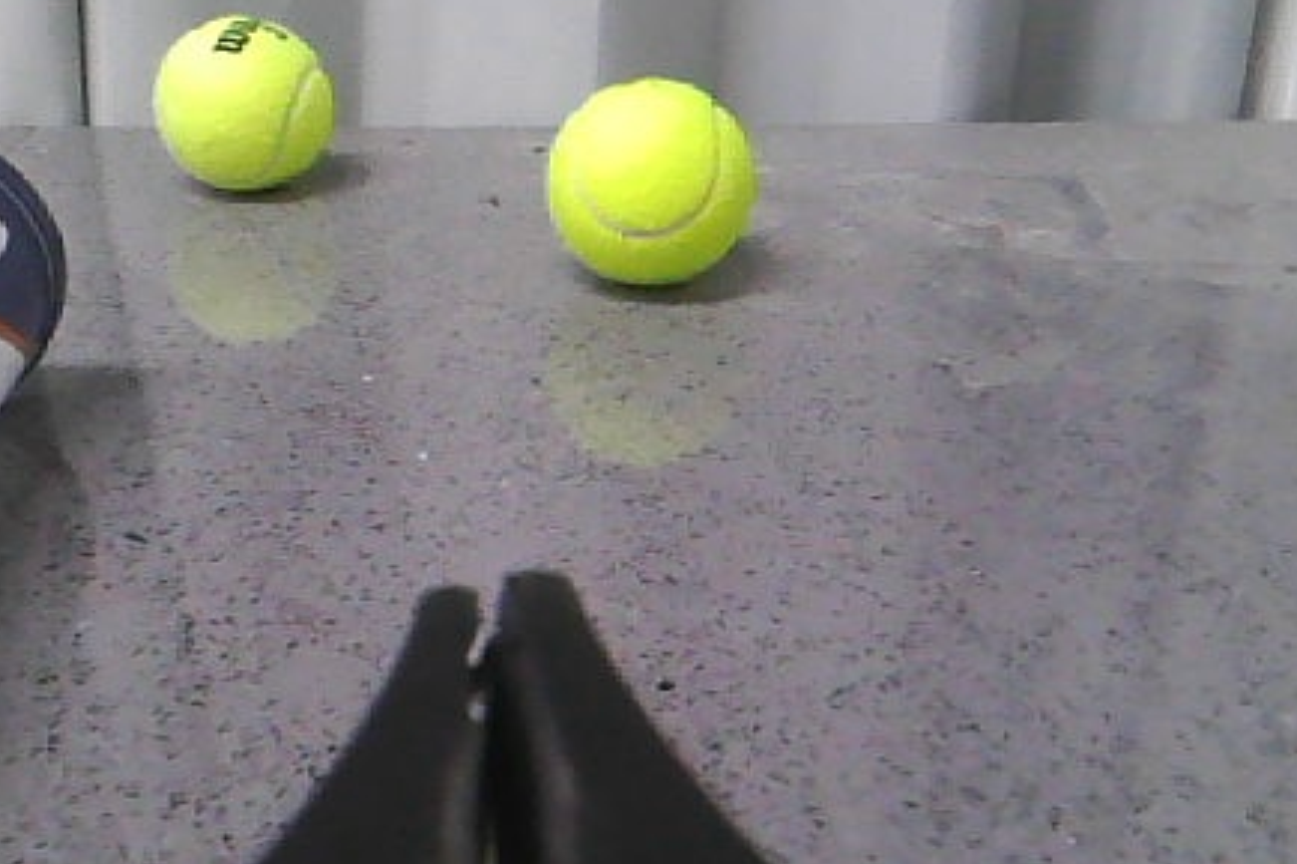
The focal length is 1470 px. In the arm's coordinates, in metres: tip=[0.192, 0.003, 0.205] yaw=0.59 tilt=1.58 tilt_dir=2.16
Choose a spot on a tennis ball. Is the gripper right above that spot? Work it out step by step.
Tennis ball: at (652, 165)
Spot straight below the gripper: below the picture
Offset right in the picture: about 0.037 m
Offset up in the picture: about 0.332 m
Picture right, in the arm's axes = (cos(yaw), sin(yaw)) = (cos(0.59), sin(0.59)) = (0.831, 0.556)
Picture up, in the arm's axes = (-sin(yaw), cos(yaw)) = (-0.556, 0.831)
Move = offset right * picture right + offset up * picture up = 0.037 * (0.831, 0.556) + 0.332 * (-0.556, 0.831) = (-0.154, 0.296) m
Goal = tip + move = (0.192, 0.003) + (-0.154, 0.296) = (0.038, 0.299) m
Distance to move = sqrt((-0.154)^2 + 0.296^2) = 0.334 m
Lined up (within 0.02 m)? 0.334 >= 0.02, so no
